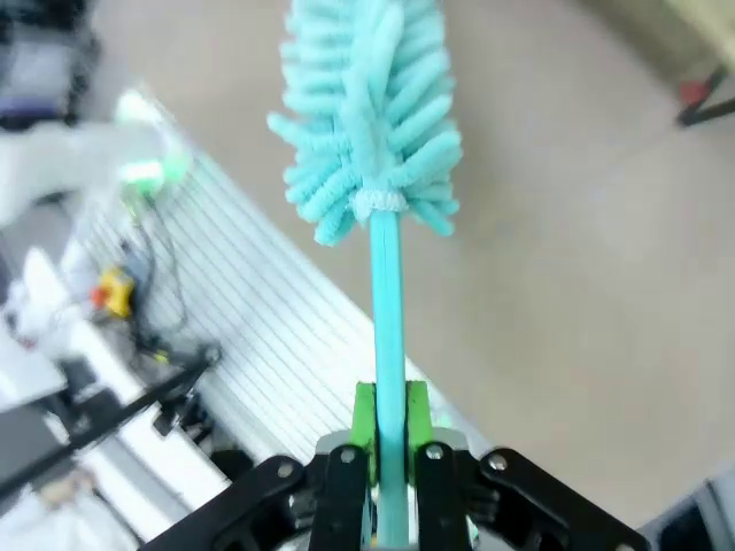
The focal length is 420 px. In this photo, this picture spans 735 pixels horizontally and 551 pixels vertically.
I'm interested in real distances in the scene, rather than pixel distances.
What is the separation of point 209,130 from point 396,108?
46.2 cm

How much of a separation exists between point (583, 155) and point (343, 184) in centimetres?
30.3

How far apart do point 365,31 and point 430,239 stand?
0.311m

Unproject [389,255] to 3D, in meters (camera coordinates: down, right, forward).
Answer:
(-0.010, 0.010, 0.128)

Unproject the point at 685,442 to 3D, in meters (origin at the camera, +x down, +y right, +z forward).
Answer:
(0.173, 0.366, 0.341)

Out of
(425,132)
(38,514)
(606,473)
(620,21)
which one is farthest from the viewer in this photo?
(38,514)

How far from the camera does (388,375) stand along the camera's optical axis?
0.401ft

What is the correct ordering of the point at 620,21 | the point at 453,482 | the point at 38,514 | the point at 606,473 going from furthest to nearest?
the point at 38,514 → the point at 606,473 → the point at 620,21 → the point at 453,482

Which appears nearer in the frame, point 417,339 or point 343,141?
point 343,141

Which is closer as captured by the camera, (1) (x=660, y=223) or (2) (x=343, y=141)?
(2) (x=343, y=141)

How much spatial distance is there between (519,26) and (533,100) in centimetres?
7.5

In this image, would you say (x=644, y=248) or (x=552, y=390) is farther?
(x=552, y=390)

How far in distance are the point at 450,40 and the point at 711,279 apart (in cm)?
34.4

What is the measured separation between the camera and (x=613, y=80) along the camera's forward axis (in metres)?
0.297

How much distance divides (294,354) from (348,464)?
0.542 meters

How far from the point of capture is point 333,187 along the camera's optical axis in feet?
0.435

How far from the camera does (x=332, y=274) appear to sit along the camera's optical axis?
0.474m

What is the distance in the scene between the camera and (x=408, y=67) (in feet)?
0.407

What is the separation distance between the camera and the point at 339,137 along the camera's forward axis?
130 mm

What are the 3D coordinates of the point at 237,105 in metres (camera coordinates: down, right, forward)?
(-0.229, -0.150, 0.479)

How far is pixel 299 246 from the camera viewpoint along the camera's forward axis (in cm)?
48.4

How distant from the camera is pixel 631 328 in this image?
0.350 m

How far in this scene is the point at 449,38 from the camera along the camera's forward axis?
354mm
